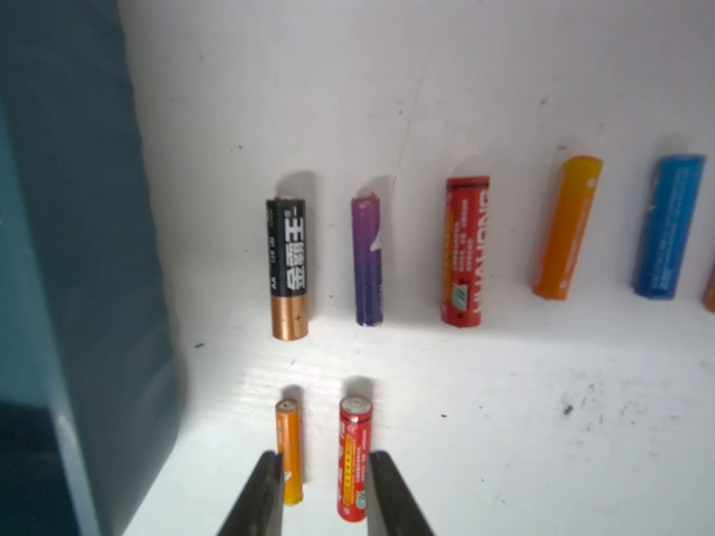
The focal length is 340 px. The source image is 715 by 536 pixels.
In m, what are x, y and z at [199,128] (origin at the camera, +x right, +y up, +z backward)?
(-0.057, 0.046, -0.117)

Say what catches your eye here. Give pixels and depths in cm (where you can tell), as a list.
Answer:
- orange battery (288, 451)
- red battery (353, 458): 13.4 cm

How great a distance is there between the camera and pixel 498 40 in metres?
0.114

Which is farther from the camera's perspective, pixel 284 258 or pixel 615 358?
pixel 615 358

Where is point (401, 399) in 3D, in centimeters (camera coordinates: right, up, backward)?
(1.7, -5.0, -13.9)

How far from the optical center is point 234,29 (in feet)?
0.364

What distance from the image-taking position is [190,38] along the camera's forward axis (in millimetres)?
111

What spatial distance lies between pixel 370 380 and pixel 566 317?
2.91 inches

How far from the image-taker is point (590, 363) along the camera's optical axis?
0.137m

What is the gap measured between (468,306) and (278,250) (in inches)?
2.59

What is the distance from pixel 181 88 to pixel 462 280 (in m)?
0.114

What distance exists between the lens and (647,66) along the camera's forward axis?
0.384 feet

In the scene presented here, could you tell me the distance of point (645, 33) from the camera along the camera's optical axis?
0.378 feet

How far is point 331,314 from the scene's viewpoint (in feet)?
0.432

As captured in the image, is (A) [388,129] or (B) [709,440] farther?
(B) [709,440]

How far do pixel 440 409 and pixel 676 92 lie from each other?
123 mm

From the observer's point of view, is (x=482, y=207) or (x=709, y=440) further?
(x=709, y=440)

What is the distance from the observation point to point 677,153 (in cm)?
12.2
